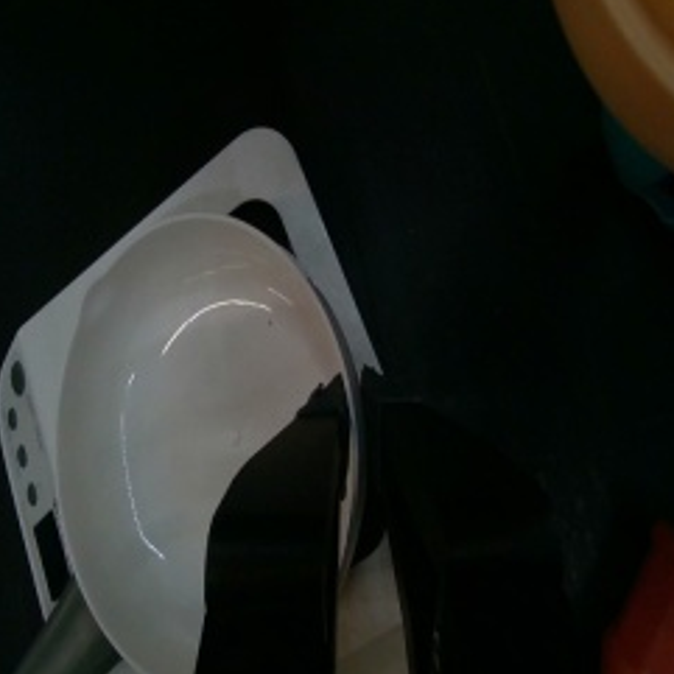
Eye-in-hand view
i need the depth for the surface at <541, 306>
It's 17.6 centimetres away.
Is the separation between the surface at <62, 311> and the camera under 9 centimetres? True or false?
false
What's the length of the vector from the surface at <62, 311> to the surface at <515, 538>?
Just about 20.4 centimetres.
